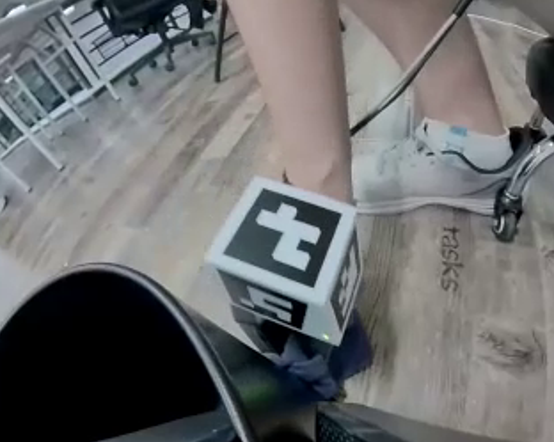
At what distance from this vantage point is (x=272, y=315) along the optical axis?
158 millimetres

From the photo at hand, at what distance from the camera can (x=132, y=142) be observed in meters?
0.963

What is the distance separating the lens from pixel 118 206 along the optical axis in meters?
0.689

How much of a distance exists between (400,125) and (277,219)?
20.42 inches

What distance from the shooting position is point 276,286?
0.126 m

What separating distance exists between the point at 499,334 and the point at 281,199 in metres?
0.294

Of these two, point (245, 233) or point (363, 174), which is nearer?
point (245, 233)

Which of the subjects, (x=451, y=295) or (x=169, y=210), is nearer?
(x=451, y=295)

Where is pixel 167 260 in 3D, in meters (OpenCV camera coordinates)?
(-0.204, 0.068, 0.480)

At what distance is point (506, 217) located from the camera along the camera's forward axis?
0.937ft

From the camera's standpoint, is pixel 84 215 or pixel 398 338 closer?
pixel 398 338

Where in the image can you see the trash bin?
[84,387]

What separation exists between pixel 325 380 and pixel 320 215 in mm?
167

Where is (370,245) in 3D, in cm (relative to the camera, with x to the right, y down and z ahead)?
(13.1, 3.3, 36.2)

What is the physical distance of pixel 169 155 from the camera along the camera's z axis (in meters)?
0.768

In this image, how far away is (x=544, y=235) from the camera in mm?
279

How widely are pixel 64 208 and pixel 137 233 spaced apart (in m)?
0.535

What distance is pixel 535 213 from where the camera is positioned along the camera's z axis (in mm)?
303
